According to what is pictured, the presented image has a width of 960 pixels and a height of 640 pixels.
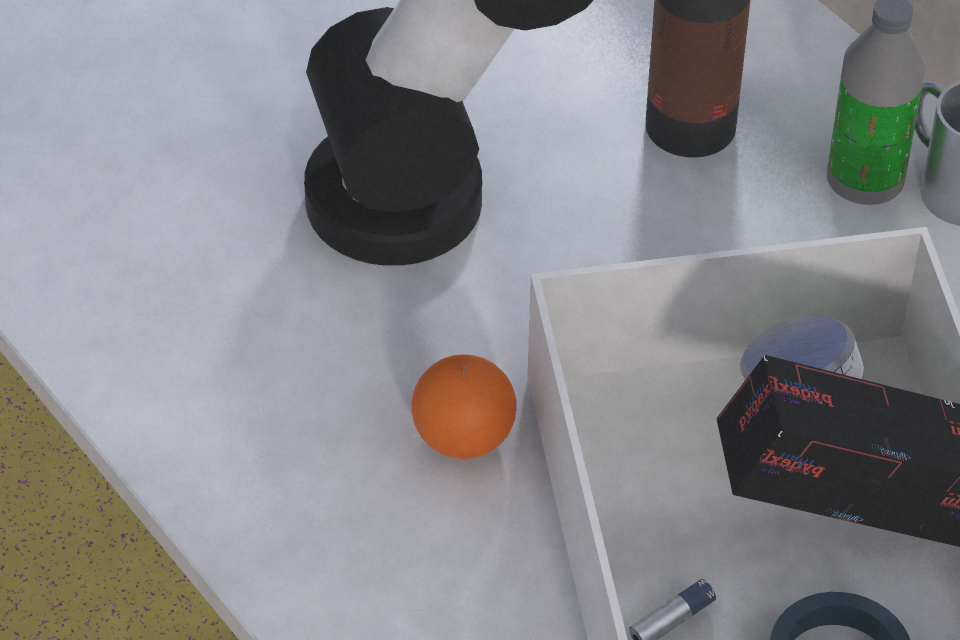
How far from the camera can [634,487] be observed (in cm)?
196.5

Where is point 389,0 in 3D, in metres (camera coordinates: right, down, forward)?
(-0.079, -0.279, 2.319)

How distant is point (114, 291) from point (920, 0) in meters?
0.772

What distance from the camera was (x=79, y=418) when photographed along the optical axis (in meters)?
2.009

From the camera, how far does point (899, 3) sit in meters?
2.046

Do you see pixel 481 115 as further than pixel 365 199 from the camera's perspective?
Yes

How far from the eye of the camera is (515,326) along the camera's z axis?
2.072m

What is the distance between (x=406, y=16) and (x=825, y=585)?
52.6 cm

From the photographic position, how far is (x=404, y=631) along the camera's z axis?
6.179 ft

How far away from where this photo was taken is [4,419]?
2921 millimetres

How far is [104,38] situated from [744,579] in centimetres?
76.6

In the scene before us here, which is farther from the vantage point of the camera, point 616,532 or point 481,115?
point 481,115

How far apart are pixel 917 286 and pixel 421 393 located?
15.15 inches

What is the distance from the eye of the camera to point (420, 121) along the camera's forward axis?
2.011m

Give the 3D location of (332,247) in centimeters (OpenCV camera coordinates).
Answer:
(-11.8, -5.8, 211.9)

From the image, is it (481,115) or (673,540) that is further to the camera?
(481,115)

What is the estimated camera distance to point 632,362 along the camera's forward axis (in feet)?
6.674
